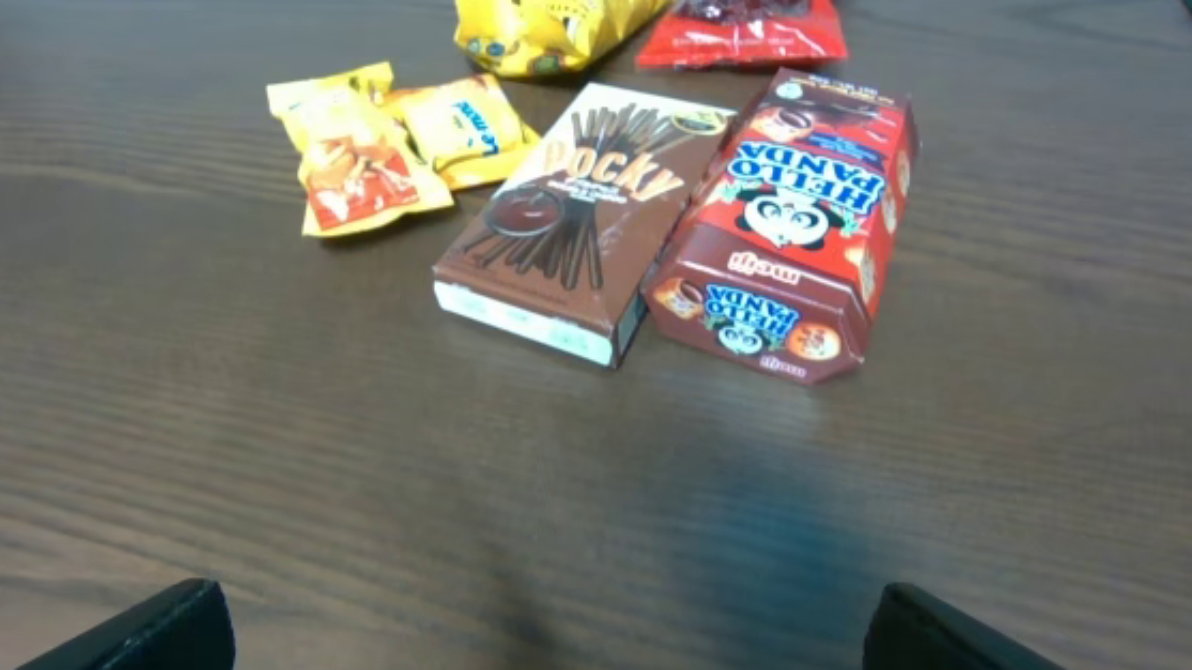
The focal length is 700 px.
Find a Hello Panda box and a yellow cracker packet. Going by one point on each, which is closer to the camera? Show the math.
Hello Panda box: at (762, 285), depth ≈ 23.4 cm
Yellow cracker packet: at (533, 31), depth ≈ 35.6 cm
Compare the depths: 23.4 < 35.6
Closer: Hello Panda box
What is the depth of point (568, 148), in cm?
30.7
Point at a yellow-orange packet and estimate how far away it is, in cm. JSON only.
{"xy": [474, 135], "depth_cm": 32.2}
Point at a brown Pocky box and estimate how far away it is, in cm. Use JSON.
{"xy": [540, 272], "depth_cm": 26.2}
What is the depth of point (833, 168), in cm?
26.7
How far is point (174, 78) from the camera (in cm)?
41.7
